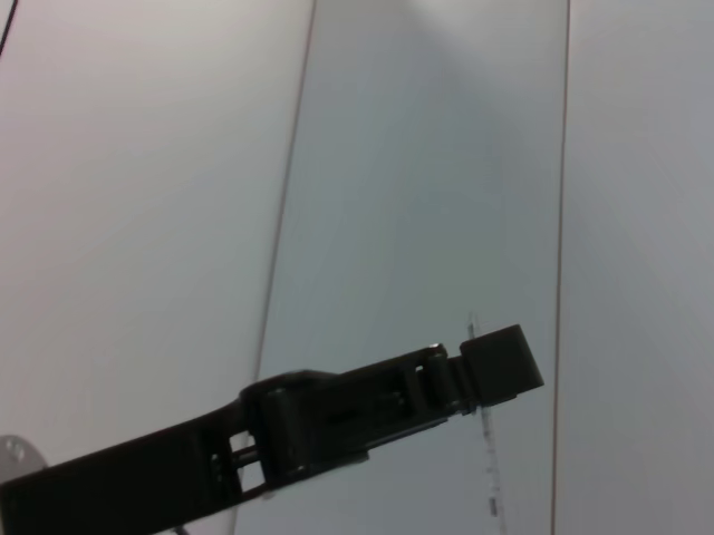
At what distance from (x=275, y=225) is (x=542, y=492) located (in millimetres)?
489

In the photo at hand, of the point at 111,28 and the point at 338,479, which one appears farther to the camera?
the point at 111,28

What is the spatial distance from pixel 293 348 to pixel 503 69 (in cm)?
37.8

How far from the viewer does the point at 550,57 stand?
63.3cm

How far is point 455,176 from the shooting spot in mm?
675

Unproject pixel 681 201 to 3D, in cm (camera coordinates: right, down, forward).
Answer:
(23.4, -5.0, 50.5)

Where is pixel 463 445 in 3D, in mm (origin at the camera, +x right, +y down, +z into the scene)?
(84, 149, 573)

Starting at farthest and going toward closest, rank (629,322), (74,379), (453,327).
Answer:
(74,379) → (453,327) → (629,322)

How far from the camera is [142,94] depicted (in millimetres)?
782

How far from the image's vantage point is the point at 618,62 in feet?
1.906

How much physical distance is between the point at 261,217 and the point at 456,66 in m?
0.305

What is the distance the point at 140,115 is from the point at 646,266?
0.565 metres

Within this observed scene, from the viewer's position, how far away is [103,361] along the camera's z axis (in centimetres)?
71.4

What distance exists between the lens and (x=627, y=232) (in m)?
0.526

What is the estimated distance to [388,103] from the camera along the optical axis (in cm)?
78.9

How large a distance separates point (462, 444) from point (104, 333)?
15.51 inches

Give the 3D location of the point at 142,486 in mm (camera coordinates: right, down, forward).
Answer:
(-46, 45, 140)

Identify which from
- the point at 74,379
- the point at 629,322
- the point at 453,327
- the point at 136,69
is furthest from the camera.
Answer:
the point at 136,69

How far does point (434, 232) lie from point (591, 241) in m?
0.170

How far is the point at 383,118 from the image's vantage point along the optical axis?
787mm

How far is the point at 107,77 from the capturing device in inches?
29.92

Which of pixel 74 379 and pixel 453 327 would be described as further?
pixel 74 379

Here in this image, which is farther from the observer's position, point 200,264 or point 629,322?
point 200,264
